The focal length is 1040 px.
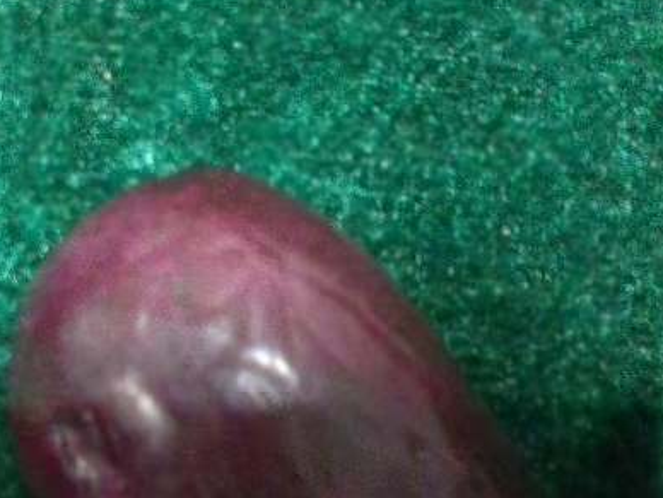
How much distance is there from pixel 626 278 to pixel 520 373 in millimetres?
18

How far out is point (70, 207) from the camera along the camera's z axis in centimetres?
12.2

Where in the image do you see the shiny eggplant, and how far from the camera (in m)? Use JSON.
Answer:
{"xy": [243, 408], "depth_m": 0.091}

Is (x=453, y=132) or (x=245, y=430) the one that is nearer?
(x=245, y=430)

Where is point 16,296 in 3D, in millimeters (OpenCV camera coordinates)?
(-38, 6, 124)

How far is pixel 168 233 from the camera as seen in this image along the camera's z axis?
0.096 meters

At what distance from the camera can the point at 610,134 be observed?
0.419ft

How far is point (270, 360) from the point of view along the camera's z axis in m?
0.092

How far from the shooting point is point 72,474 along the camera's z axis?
0.310ft

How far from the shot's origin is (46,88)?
0.118 m

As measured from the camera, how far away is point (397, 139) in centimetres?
12.5

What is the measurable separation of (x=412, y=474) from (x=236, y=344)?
1.9 centimetres

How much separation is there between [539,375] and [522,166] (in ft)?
0.090

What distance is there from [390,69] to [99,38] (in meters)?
0.034

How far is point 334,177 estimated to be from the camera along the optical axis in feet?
0.411

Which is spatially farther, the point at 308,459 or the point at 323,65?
the point at 323,65

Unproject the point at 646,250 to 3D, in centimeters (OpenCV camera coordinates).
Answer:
(3.9, 0.0, 13.2)
